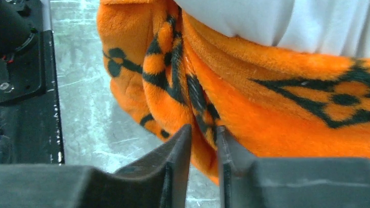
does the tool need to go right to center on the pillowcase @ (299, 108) yes
